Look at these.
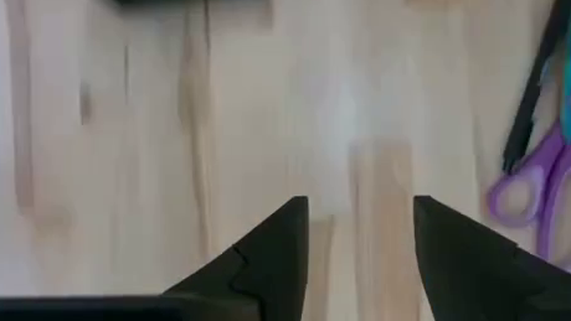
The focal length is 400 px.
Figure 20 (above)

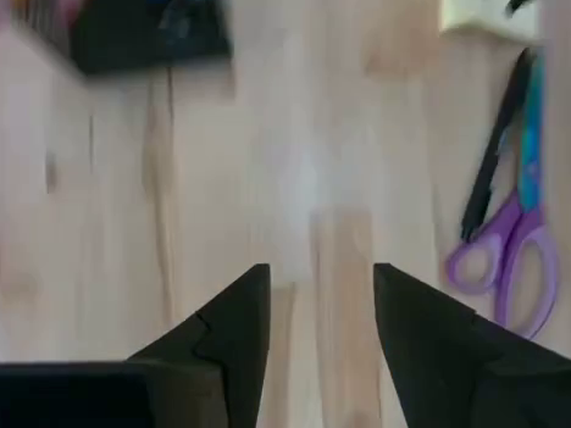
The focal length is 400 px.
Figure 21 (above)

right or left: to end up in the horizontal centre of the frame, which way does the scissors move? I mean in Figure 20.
Left.
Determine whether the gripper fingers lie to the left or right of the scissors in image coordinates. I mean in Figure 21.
Left.
